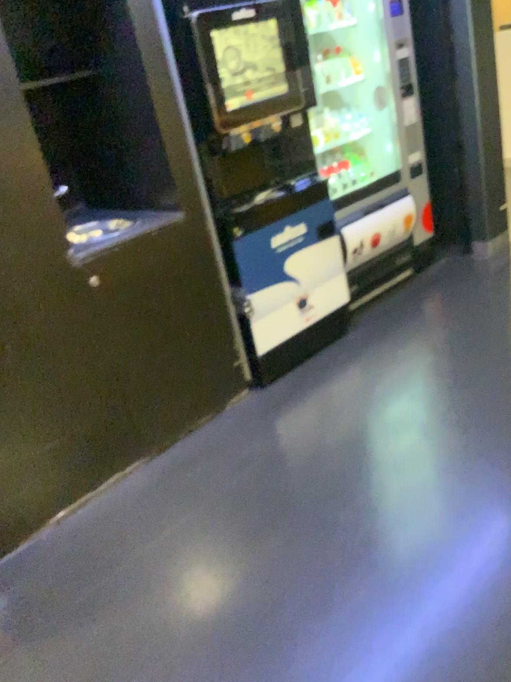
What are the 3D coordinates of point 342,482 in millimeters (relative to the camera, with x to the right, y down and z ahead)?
(288, 466, 2323)

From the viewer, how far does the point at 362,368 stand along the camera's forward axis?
10.0 ft

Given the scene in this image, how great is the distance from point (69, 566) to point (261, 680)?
2.65 feet

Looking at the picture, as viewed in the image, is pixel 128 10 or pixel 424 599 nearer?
pixel 424 599

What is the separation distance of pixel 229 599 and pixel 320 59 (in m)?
2.62

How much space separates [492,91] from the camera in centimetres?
374

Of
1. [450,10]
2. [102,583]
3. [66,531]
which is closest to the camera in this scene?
[102,583]

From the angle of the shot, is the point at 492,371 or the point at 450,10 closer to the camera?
the point at 492,371

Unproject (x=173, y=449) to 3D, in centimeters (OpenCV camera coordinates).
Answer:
(-32, 42, 275)

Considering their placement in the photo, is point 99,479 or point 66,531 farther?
point 99,479

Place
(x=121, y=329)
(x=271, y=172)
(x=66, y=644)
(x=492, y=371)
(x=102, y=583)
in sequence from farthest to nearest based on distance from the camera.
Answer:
(x=271, y=172)
(x=492, y=371)
(x=121, y=329)
(x=102, y=583)
(x=66, y=644)

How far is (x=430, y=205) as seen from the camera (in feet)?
13.2

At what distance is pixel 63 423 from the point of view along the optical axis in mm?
2446

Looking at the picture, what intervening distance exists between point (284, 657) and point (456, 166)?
9.68ft

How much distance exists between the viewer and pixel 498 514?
2026 millimetres

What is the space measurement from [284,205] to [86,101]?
93 centimetres

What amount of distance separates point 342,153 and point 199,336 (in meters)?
1.30

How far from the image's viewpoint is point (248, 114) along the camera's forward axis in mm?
2747

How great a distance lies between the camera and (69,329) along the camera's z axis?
2.41m

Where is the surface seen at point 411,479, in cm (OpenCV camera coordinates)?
(50, 44, 226)

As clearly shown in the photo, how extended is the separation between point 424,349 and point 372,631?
5.19 ft

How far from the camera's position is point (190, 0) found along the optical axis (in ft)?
8.20

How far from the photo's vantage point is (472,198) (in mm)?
3875
